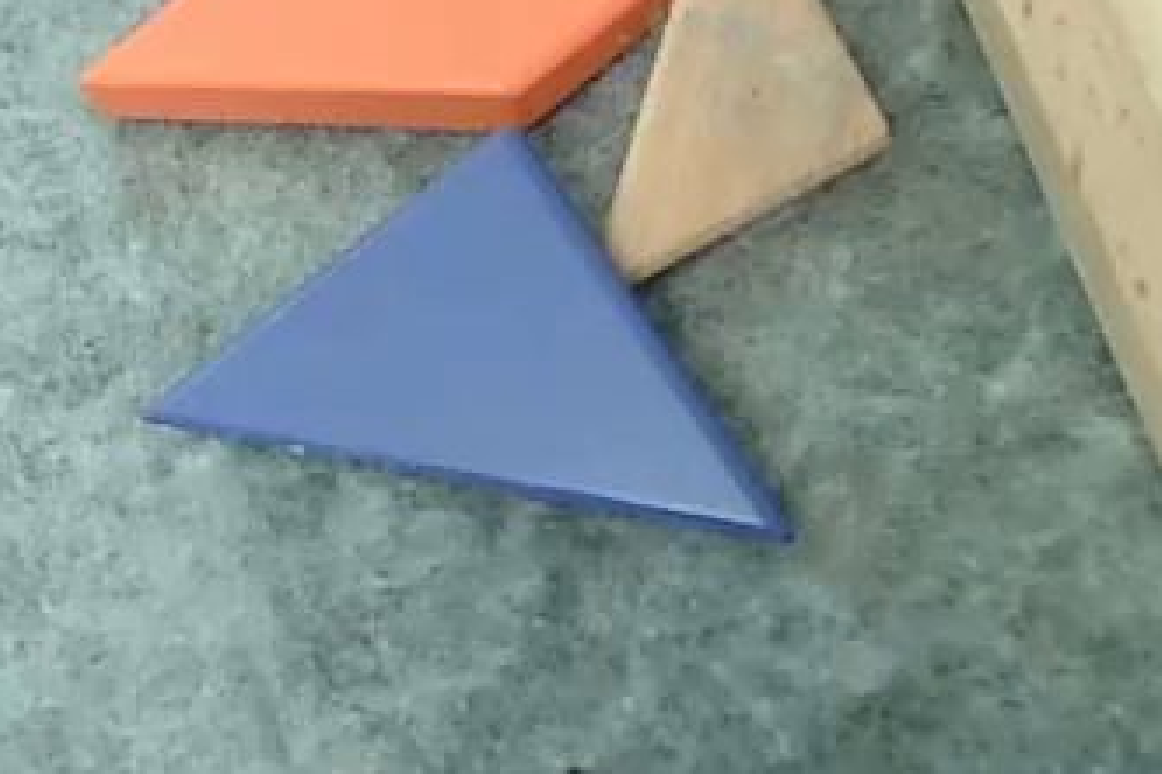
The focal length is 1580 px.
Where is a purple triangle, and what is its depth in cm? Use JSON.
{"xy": [491, 372], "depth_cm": 15.4}
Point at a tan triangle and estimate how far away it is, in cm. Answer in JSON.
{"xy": [740, 78], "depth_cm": 15.8}
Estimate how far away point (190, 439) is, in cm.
16.9
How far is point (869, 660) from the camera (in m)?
0.152
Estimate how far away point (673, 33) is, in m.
0.159
